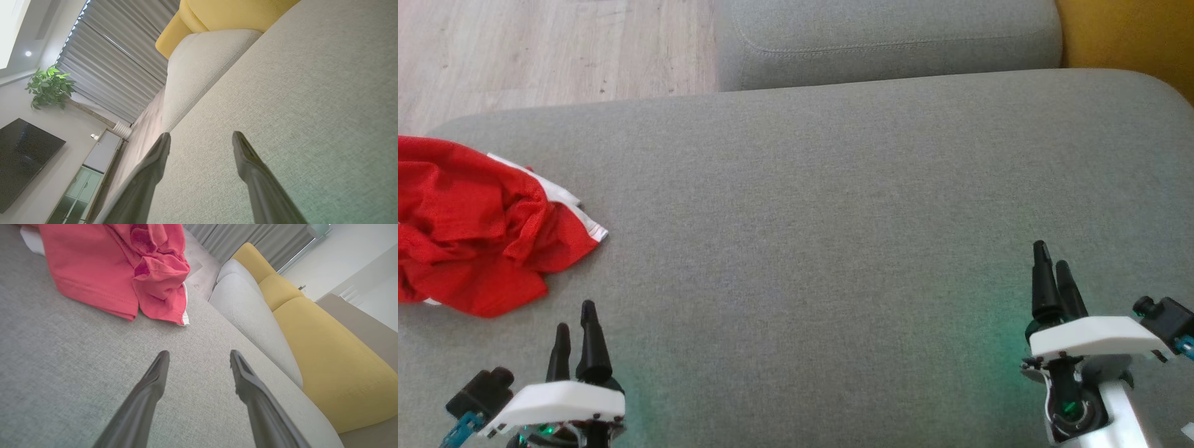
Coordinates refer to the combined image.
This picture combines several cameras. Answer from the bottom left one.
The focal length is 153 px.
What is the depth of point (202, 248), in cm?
292.4
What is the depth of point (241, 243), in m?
3.103
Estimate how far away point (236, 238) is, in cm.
306.6
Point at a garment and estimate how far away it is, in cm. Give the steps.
Location: (124, 264)
Edges: (51, 275), (187, 275)
Apparent span = 187 - 51 = 136 px
Actual span ≈ 13.8 cm
Distance from the camera = focal length * actual span / apparent span = 153 * 13.8 / 136 = 15.5 cm
